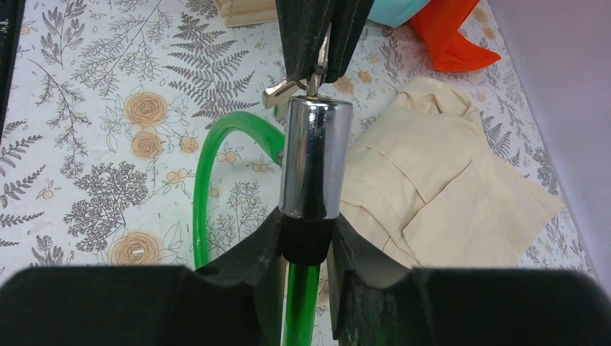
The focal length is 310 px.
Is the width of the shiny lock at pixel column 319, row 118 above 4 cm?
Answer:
no
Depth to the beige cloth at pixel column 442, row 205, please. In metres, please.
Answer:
~0.317 m
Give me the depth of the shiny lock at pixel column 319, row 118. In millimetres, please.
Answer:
~94 mm
